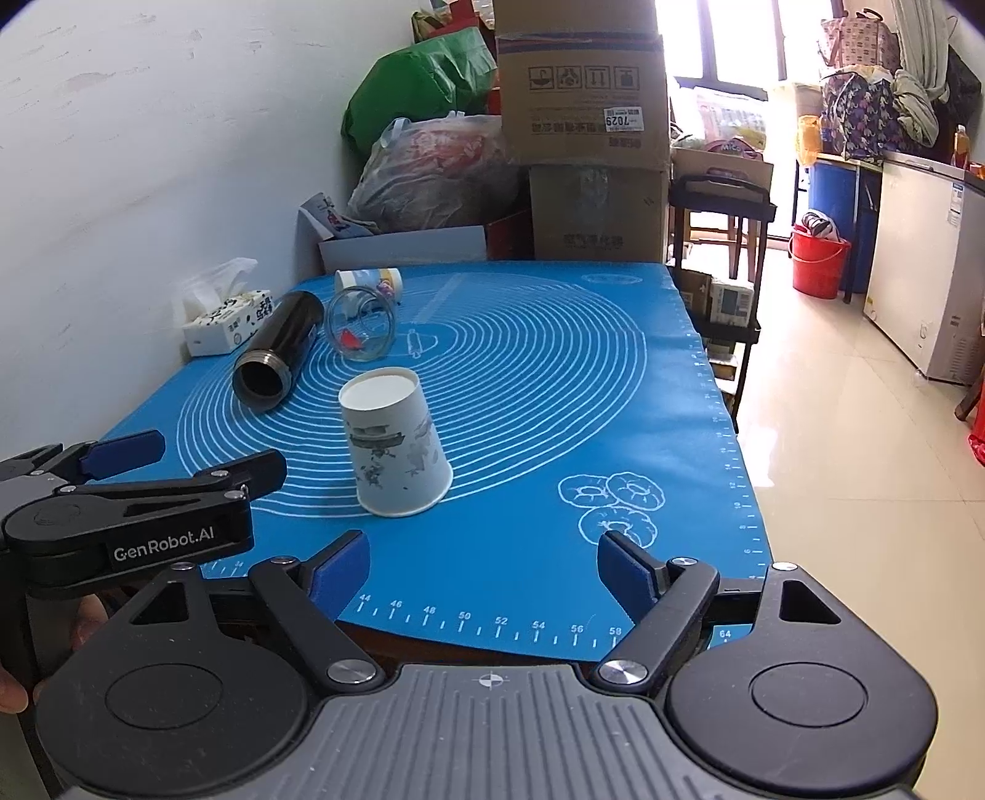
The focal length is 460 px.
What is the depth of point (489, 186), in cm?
79.5
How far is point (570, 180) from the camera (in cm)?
70.3
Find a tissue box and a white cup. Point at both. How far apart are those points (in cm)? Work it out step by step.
Tissue box: pixel (220, 332), depth ≈ 54.6 cm
White cup: pixel (401, 468), depth ≈ 27.5 cm
Gap in the image plane ≈ 35.8 cm
Depth gap = 54.6 - 27.5 = 27.1 cm
Total distance = √(gap in the image plane² + depth gap²) = √(35.8² + 27.1²) = 44.9 cm
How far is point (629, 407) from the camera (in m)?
0.370
